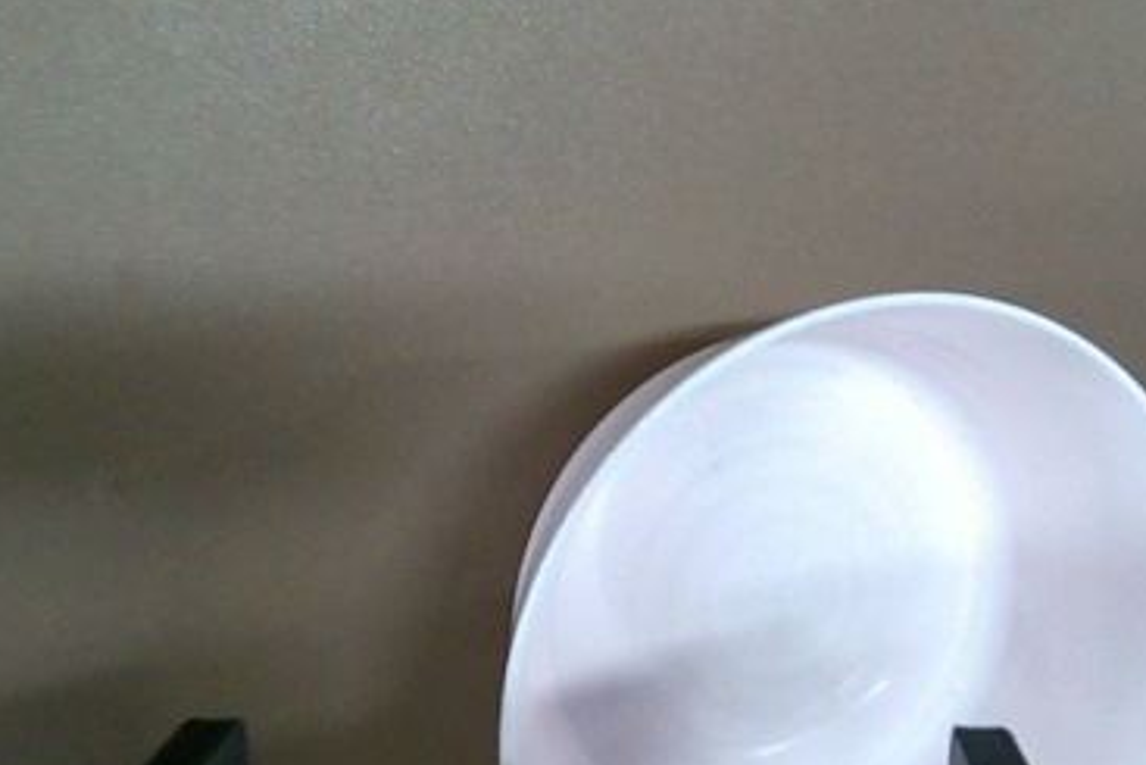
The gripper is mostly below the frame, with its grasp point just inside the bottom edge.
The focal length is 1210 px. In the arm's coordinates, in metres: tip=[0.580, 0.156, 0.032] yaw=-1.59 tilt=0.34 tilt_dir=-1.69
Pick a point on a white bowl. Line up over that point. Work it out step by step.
White bowl: at (888, 523)
Where the gripper would land: (536, 640)
Error right in the picture ≈ 0.067 m
Error up in the picture ≈ 0.011 m
Picture right, in the arm's axes = (cos(yaw), sin(yaw)) = (cos(-1.59), sin(-1.59)) = (-0.019, -1.000)
Picture up, in the arm's axes = (-sin(yaw), cos(yaw)) = (1.000, -0.019)
Move = error right * picture right + error up * picture up = 0.067 * (-0.019, -1.000) + 0.011 * (1.000, -0.019) = (0.010, -0.067) m
Target = tip + move = (0.580, 0.156) + (0.010, -0.067) = (0.590, 0.089) m
Length of the move = sqrt(0.010^2 + (-0.067)^2) = 0.068 m
Lined up to begin with (within 0.02 m)? 0.068 >= 0.02, so no
